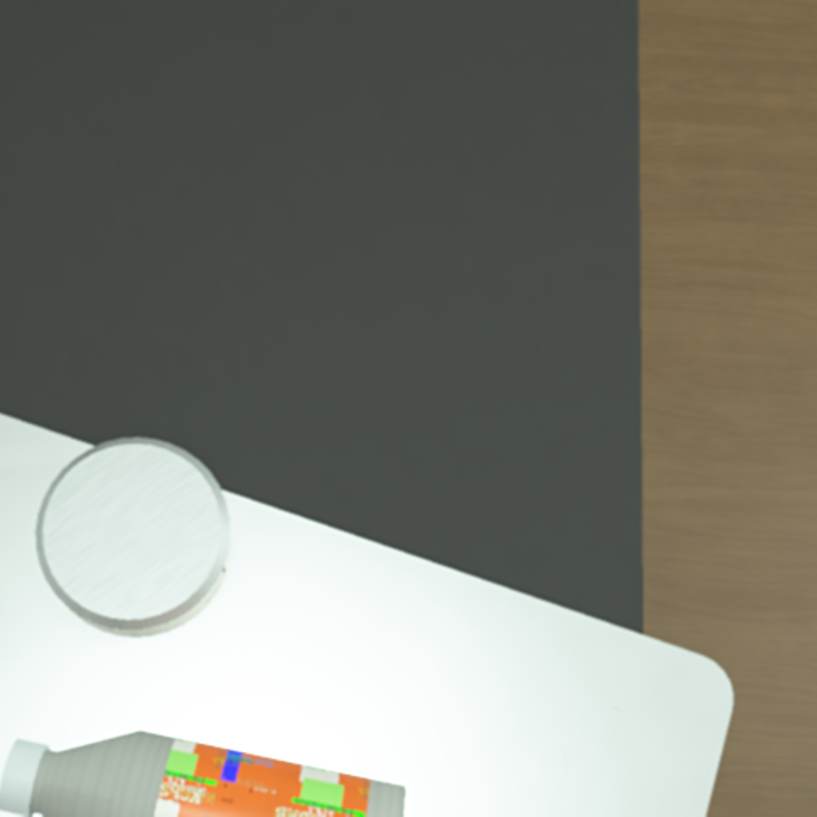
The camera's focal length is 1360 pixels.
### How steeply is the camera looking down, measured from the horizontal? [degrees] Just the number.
72

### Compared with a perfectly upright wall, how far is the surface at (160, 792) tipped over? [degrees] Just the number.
79

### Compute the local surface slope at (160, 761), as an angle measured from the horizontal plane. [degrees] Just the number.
37

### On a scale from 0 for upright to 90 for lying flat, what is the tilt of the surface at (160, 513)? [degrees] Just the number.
90

